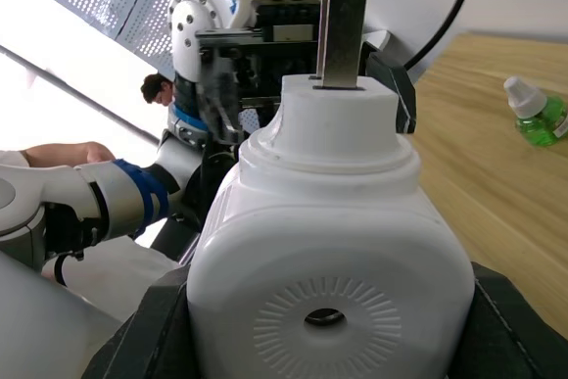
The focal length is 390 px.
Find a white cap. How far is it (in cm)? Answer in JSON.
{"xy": [527, 100], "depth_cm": 36.8}
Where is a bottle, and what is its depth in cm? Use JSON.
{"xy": [544, 121], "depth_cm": 37.9}
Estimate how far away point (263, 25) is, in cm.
18.9
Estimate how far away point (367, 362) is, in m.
0.083
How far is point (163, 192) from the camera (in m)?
0.329
